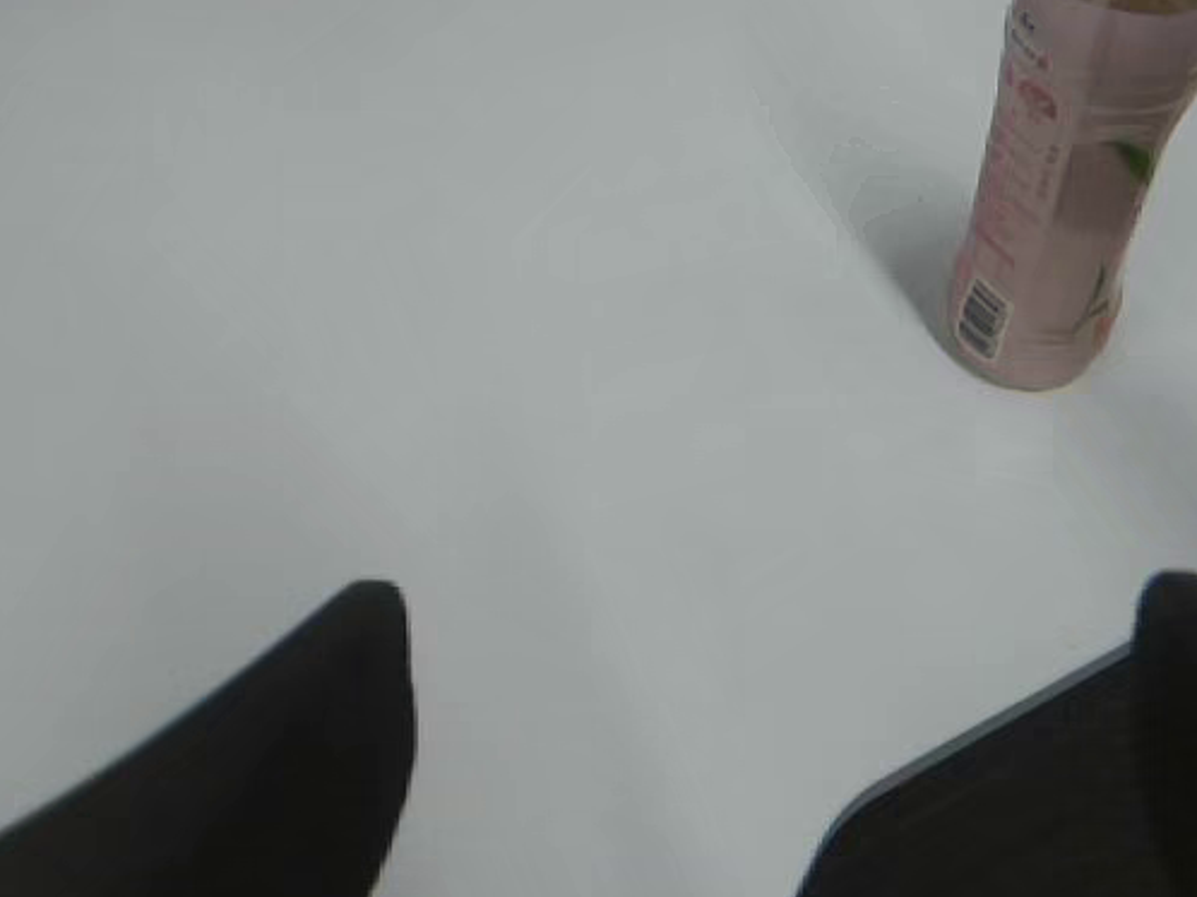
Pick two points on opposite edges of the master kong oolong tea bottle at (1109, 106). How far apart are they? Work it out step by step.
Physical span ≈ 5.6 cm
Opposite edges: (1000, 65), (1173, 131)
Apparent span = sqrt((1173 - 1000)^2 + (131 - 65)^2) = 185 px
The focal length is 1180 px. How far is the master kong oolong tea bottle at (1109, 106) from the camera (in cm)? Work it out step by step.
Distance = focal length * physical span / apparent span = 1180 * 5.6 / 185 = 35.7 cm
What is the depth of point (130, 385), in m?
0.468
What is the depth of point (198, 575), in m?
0.413
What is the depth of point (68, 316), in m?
0.492
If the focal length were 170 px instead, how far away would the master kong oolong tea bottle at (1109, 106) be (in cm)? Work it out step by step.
Distance = focal length * physical span / apparent span = 170 * 5.6 / 185 = 5.1 cm
